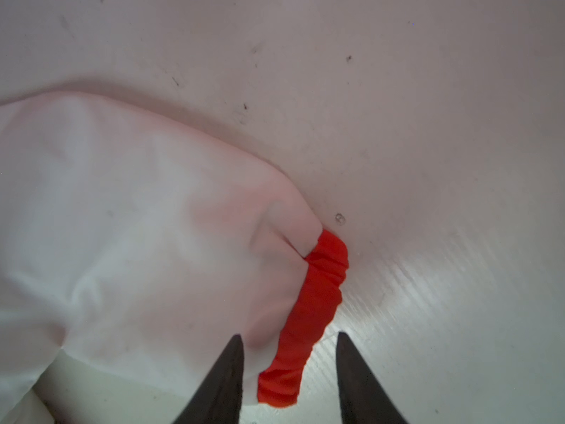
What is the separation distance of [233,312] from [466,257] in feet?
0.389

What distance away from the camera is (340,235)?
0.123 m

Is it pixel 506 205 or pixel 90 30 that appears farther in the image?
pixel 90 30

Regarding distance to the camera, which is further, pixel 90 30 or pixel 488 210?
pixel 90 30

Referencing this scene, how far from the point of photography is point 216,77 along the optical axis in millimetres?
126

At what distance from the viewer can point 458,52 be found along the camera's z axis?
0.350ft

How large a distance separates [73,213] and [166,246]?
50mm

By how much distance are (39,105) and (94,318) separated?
0.339 feet

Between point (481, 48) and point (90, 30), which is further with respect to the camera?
point (90, 30)

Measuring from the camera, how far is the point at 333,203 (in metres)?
0.122

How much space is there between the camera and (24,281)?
0.128m

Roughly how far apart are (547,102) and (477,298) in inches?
3.59

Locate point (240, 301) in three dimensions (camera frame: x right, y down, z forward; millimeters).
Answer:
(-20, 41, 118)

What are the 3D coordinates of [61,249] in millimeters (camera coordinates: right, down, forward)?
(-112, 18, 127)

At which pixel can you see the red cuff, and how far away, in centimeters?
[312,305], 11.5 centimeters

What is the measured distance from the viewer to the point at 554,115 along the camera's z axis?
10.2 centimetres

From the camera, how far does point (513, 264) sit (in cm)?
11.0

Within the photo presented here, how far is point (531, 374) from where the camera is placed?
113mm
